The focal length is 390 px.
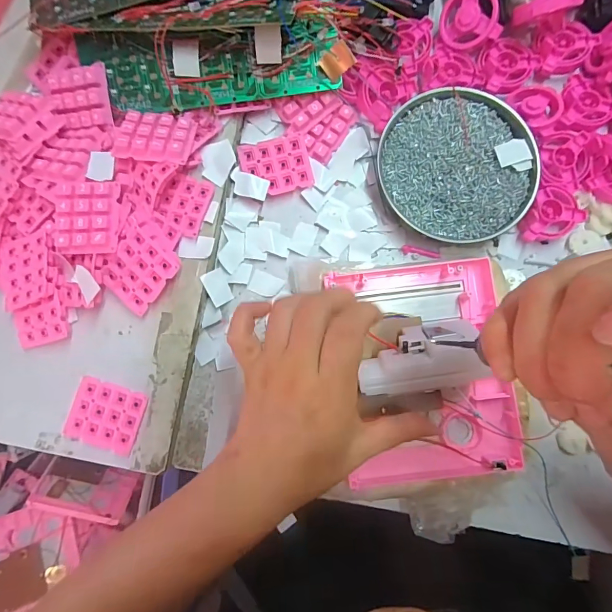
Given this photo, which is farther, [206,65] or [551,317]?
[206,65]

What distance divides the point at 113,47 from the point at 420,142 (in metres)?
0.274

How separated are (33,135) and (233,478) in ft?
1.042

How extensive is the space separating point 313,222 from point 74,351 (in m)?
0.238

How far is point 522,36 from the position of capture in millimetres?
370

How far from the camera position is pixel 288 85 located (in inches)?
13.14

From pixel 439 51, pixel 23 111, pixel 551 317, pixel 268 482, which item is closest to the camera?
pixel 551 317

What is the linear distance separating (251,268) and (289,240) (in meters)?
0.043

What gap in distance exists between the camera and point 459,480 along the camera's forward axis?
0.966ft

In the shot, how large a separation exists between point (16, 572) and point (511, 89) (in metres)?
0.882

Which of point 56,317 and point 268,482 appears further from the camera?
point 56,317

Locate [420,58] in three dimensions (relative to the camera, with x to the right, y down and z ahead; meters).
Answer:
(0.103, -0.223, 0.348)

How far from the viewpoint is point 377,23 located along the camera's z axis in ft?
1.078

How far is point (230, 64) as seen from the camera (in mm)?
329

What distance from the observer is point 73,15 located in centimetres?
31.4

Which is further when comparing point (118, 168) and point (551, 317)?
point (118, 168)

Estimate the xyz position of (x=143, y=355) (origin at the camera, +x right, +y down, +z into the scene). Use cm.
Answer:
(-13.9, 4.3, 33.1)

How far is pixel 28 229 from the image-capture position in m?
0.330

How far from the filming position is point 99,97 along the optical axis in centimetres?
32.1

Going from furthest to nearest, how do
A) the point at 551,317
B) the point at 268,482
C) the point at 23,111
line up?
1. the point at 23,111
2. the point at 268,482
3. the point at 551,317

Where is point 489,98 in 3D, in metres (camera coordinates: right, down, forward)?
(0.161, -0.182, 0.339)

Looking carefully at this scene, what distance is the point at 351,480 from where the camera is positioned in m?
0.291

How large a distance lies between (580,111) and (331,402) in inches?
13.69
